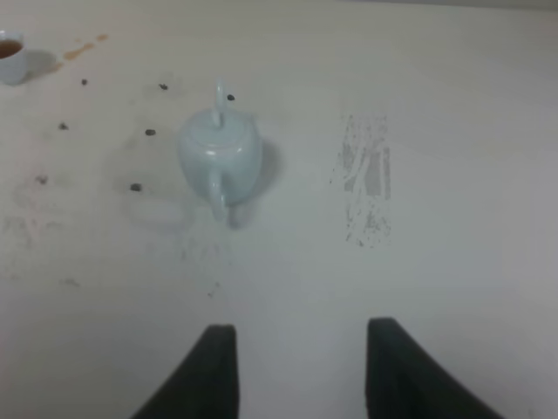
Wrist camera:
- Need to know the nearer one: the spot at (115, 225) or the spot at (319, 82).
- the spot at (115, 225)
- Need to know the nearer one: the spot at (112, 88) or the spot at (54, 190).
- the spot at (54, 190)
- Need to know the nearer one: the spot at (79, 205) or the spot at (360, 73).
- the spot at (79, 205)
- Camera-to-spot at (63, 256) range? (Unit: centimeters)
- 42.4cm
